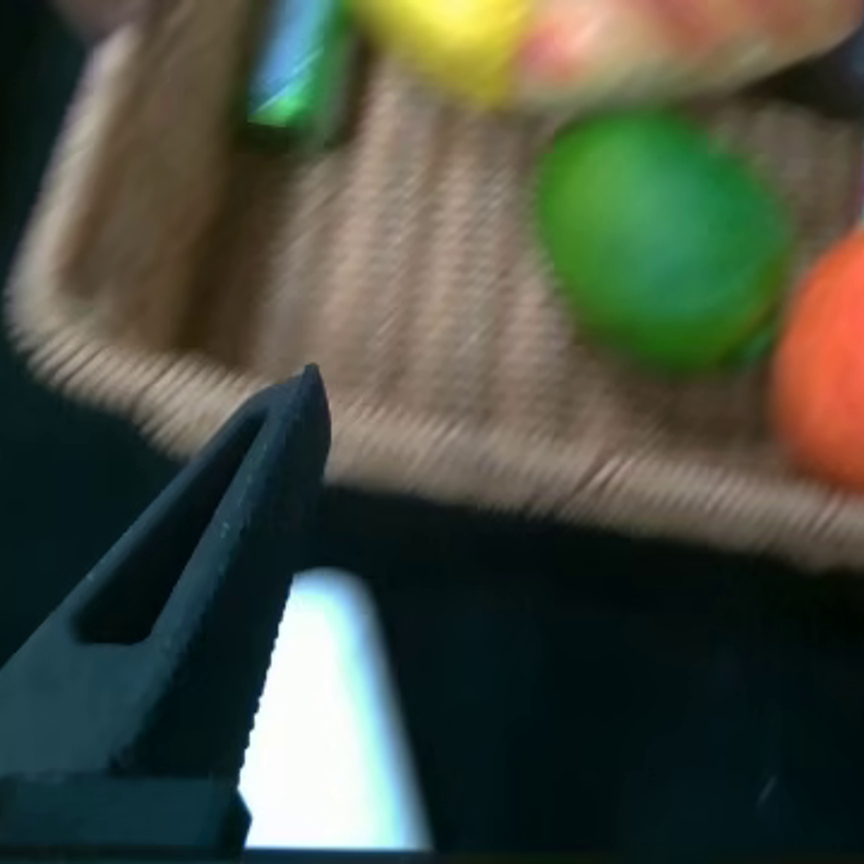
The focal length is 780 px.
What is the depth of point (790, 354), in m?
0.20
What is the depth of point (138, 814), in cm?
6.5
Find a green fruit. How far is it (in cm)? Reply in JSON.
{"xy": [663, 226], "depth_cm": 19.4}
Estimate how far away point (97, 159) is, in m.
0.18
